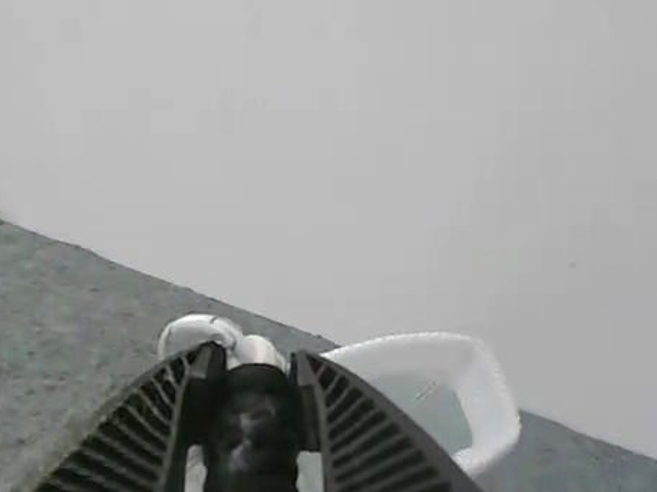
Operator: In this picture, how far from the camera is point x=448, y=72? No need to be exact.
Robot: I'd say 46 cm.
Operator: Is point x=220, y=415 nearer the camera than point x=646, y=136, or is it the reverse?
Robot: I'd say point x=220, y=415.
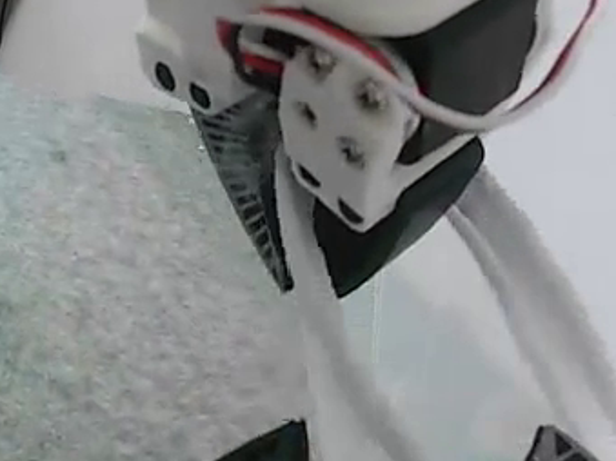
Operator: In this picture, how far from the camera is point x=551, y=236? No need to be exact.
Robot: I'd say 50 cm.
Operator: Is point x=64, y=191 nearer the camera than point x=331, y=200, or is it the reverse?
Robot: I'd say point x=331, y=200.
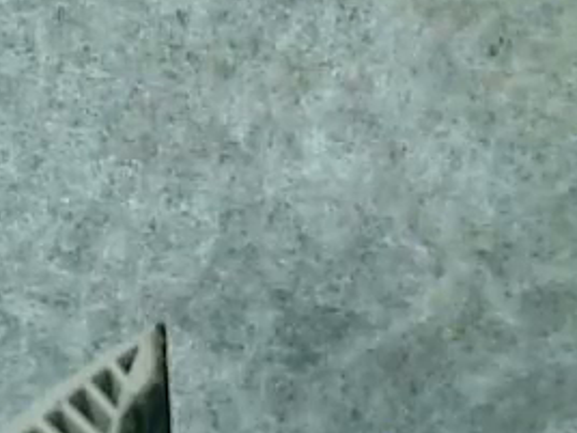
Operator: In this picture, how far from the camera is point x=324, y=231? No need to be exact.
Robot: I'd say 17 cm.
